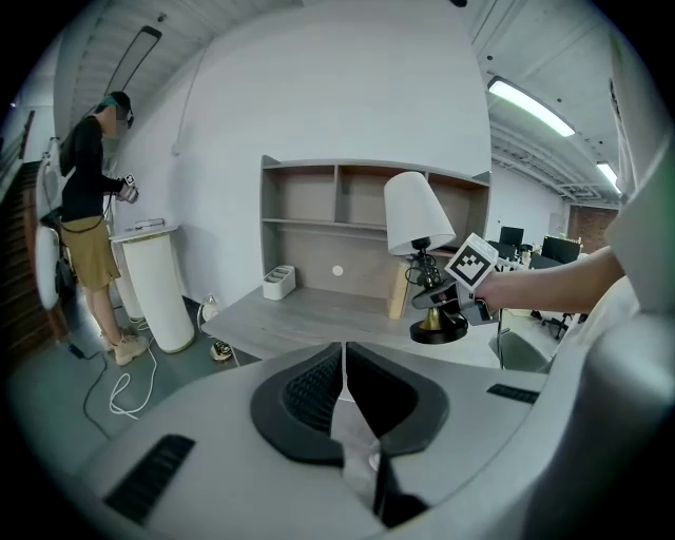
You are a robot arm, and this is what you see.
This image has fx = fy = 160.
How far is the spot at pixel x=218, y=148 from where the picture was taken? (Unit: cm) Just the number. 67.8
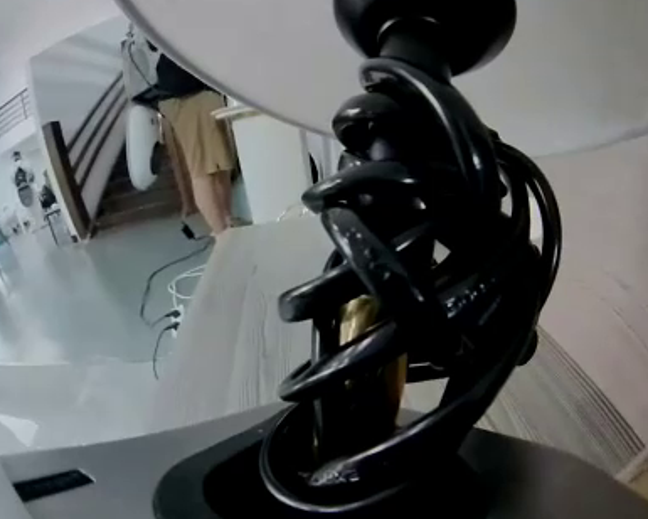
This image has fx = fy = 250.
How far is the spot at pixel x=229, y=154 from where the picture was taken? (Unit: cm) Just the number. 131.8
